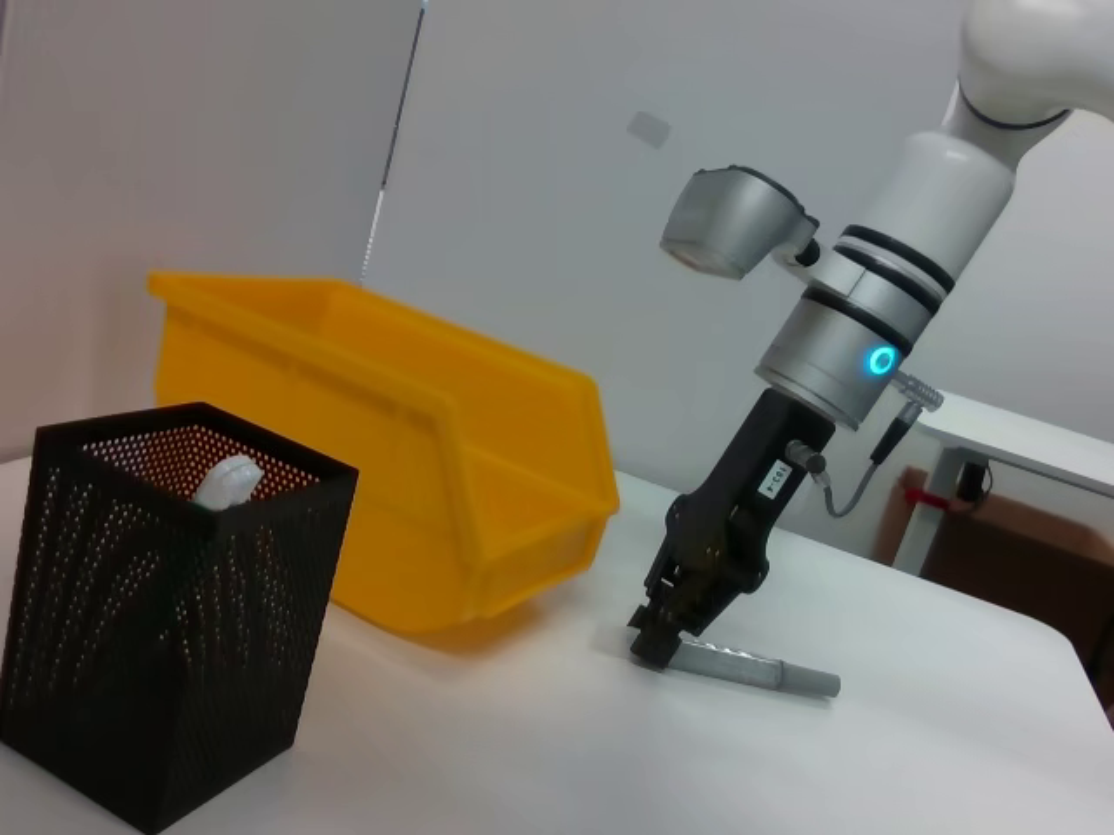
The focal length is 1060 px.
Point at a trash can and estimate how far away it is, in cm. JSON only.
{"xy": [402, 453], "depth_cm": 46.6}
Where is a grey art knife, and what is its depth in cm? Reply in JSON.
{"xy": [768, 670], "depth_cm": 54.5}
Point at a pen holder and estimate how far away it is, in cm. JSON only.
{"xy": [164, 661], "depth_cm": 31.5}
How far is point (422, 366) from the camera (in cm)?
60.5
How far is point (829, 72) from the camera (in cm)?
78.4
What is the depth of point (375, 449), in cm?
47.3
